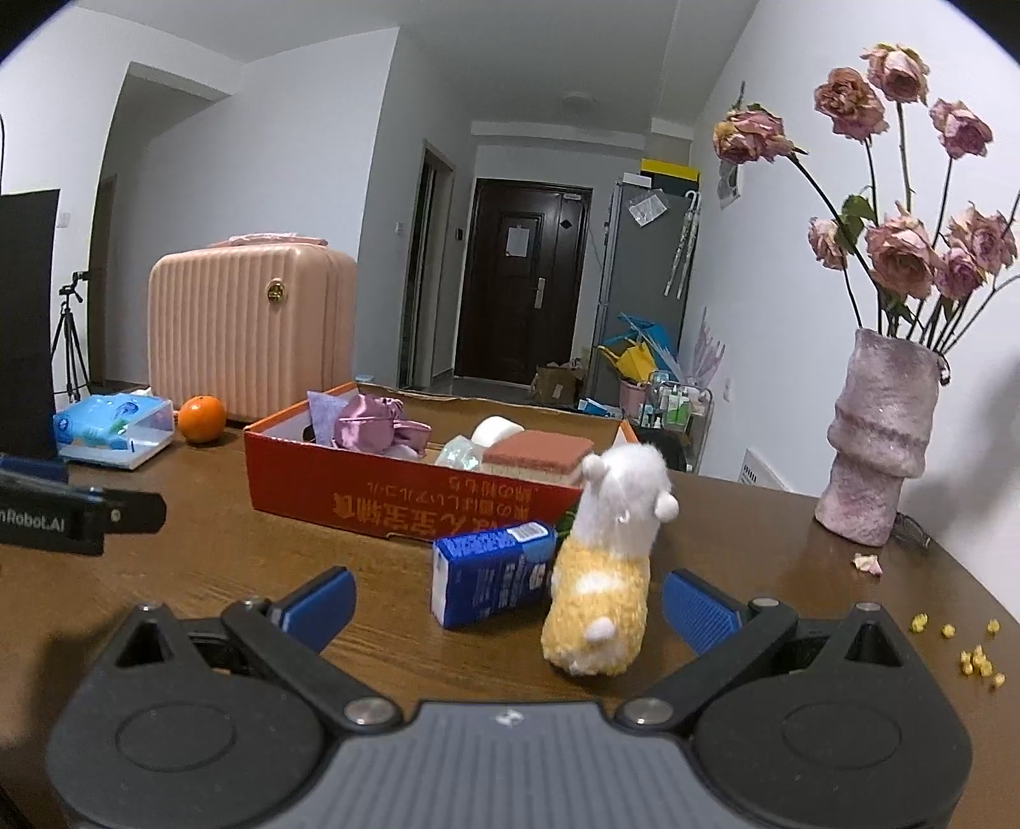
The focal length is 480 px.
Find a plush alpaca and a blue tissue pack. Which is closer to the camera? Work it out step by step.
Plush alpaca: pixel (593, 631), depth ≈ 21.3 cm
Blue tissue pack: pixel (490, 571), depth ≈ 26.5 cm
Depths: 21.3 < 26.5
Closer: plush alpaca
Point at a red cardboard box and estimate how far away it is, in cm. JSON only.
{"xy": [363, 493], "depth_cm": 34.3}
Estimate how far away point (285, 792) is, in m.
0.04
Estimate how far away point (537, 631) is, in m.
0.28
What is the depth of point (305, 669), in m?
0.07
